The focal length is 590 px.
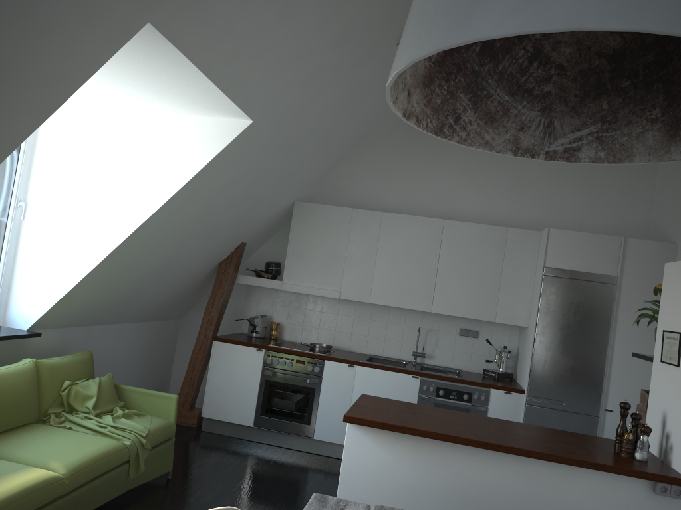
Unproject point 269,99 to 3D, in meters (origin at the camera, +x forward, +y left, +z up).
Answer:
(3.86, 0.46, 1.02)

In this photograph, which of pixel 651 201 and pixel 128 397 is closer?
pixel 128 397

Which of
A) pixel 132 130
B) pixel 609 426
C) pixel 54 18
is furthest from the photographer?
pixel 609 426

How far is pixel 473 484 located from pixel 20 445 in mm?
2462

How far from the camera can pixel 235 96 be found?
353cm

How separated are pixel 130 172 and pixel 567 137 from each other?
3.35m

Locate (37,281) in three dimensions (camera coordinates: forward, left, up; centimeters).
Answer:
(412, 212, -19)

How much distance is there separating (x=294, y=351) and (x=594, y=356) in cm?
265

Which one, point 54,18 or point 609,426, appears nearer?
point 54,18

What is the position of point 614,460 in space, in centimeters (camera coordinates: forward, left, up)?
(297, -138, -104)

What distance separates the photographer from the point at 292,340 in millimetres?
6304

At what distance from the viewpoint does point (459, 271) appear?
18.4 ft

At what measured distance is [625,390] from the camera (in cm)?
502

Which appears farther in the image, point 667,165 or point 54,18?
point 667,165

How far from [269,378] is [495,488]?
296 cm

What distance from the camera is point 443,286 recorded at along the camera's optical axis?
5629 mm

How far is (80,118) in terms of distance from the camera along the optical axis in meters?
4.16

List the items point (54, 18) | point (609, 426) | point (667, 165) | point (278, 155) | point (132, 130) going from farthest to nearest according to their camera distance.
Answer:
point (667, 165) > point (609, 426) > point (278, 155) > point (132, 130) > point (54, 18)

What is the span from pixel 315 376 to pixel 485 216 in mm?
2373

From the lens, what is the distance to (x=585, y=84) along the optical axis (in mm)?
1367

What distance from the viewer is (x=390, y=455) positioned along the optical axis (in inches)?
121

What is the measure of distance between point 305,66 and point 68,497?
9.40ft

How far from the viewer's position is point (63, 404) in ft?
13.0
